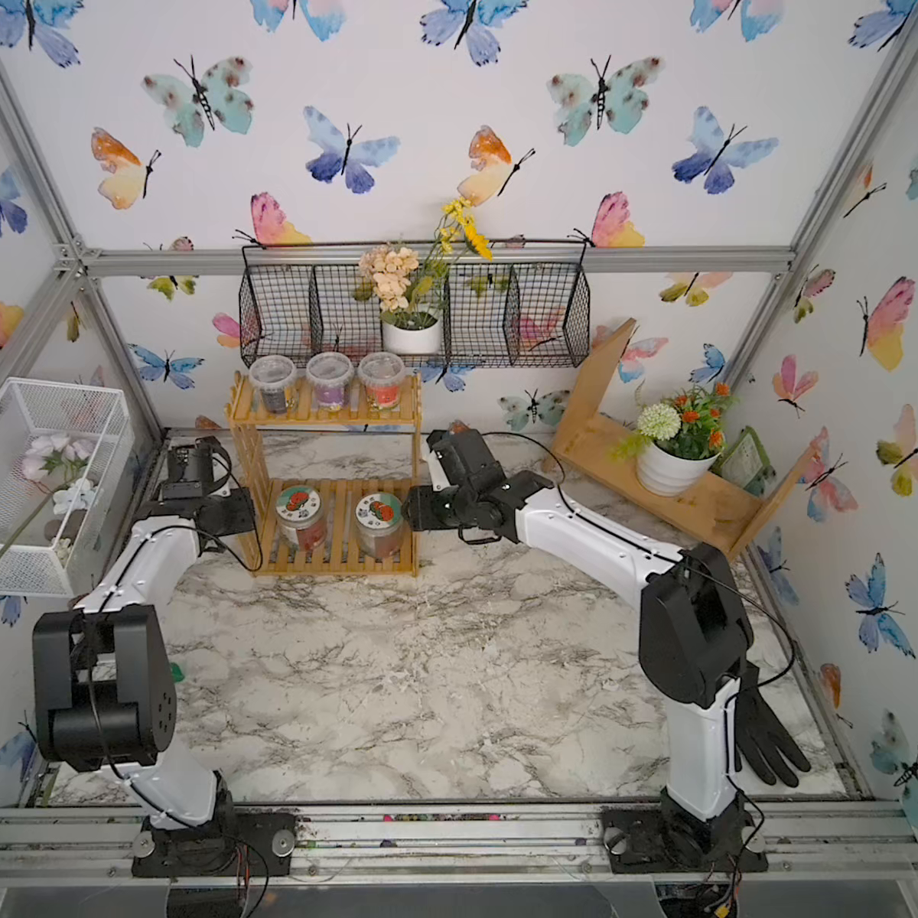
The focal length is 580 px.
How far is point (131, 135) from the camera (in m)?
0.83
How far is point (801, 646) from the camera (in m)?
0.98
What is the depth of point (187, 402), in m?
1.20
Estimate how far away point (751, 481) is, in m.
1.11
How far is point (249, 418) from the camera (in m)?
0.87
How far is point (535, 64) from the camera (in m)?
0.77
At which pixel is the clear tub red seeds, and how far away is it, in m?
(378, 371), 0.847 m
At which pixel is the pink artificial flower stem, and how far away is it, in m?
(52, 460), 0.755 m
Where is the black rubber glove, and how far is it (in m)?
(774, 752), 0.822 m
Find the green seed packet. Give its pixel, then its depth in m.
(747, 464), 1.119 m
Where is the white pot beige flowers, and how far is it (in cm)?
(411, 291), 87.9 cm
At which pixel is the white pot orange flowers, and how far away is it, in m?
(675, 445), 0.984 m
